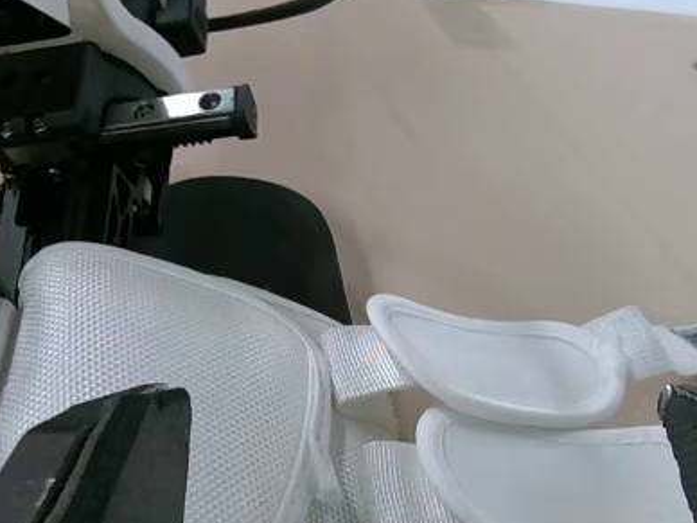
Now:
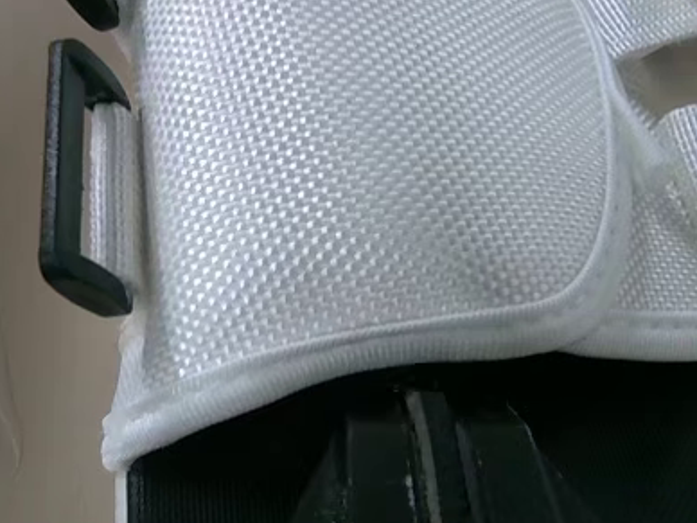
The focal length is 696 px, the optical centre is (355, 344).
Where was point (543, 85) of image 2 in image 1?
[257, 434]
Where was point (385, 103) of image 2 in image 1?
hidden
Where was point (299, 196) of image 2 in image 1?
hidden
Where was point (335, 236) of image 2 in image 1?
out of view
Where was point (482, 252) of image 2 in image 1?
out of view
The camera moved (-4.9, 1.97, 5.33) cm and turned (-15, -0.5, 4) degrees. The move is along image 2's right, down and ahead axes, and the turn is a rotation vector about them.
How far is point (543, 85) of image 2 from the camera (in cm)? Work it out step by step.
Same point in image 1: (257, 434)
Lens distortion: small
Without the rotation = (257, 434) rotated by (15, 0.5, -4) degrees = (263, 257)
Parallax in x = 263 - 543 = -280 px
Pixels from centre = 263 - 355 = -92 px
Depth = (focal length · move right - pixels from centre · move ahead) / parallax = (696 · (-4.9) - (-92) · 5.33) / (-280) = (-3410.4 - (-490.36)) / (-280) = -2920.04 / (-280) = 10.4 cm
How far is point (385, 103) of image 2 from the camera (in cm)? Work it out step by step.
Same point in image 1: hidden, so can't triangulate
Estimated depth ≈ 9.2 cm
